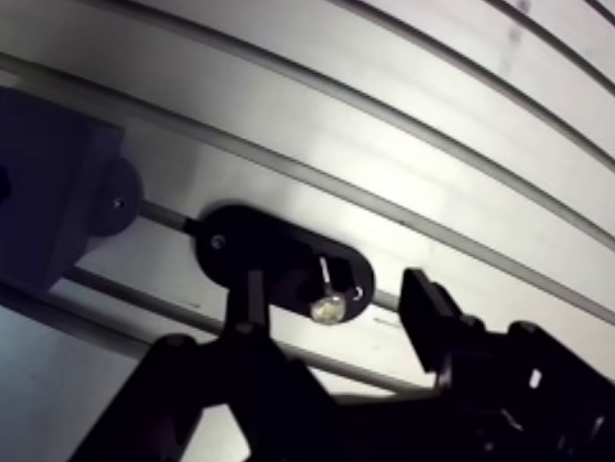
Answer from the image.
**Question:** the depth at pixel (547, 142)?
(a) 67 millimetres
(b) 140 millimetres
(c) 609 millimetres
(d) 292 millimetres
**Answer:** d

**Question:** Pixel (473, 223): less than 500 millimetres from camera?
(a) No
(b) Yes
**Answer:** b

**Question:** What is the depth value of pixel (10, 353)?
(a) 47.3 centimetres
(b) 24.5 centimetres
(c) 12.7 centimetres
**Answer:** b

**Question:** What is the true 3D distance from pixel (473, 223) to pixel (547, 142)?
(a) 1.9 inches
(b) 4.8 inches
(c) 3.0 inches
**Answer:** c

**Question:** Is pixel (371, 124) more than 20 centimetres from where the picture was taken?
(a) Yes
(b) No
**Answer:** a

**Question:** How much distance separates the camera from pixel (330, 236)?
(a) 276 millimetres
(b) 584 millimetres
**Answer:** a

